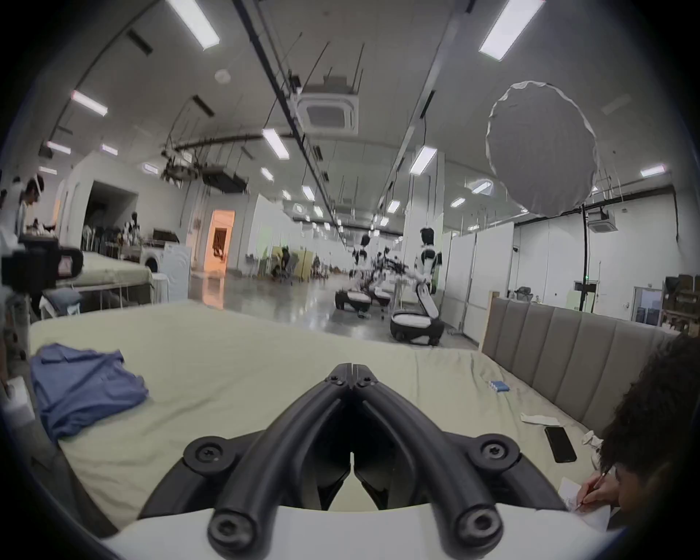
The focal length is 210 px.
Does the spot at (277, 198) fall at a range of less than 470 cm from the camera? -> No
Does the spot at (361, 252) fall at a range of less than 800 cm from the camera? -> Yes
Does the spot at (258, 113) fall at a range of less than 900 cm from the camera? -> Yes
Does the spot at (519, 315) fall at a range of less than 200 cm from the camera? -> Yes
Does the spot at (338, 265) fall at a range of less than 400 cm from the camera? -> No
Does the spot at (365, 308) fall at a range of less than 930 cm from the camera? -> Yes
